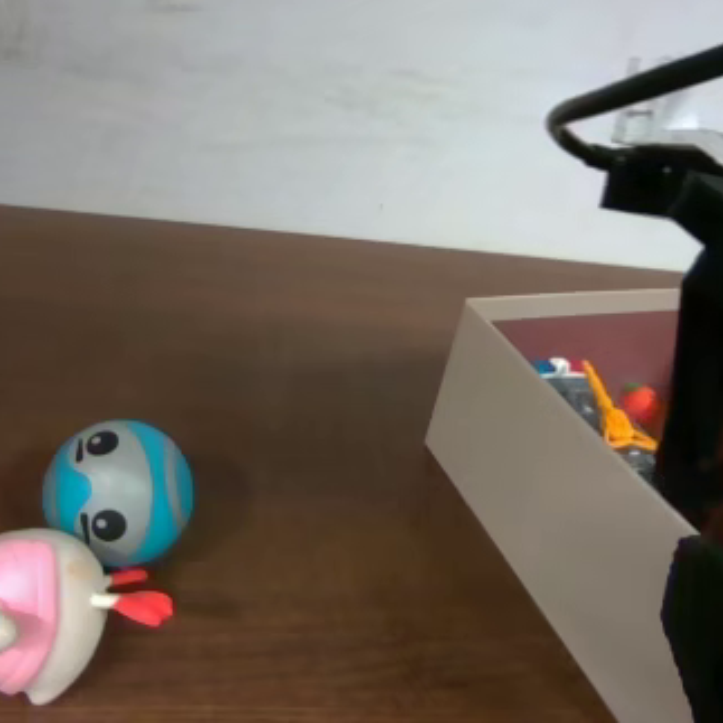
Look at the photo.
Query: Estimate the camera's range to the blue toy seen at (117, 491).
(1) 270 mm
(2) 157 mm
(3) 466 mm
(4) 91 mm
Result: (1)
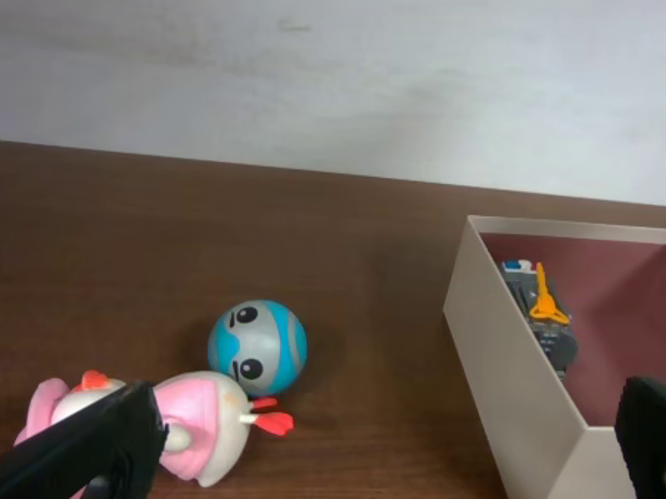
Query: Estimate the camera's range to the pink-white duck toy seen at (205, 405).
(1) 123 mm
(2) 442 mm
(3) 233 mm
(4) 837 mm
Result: (3)
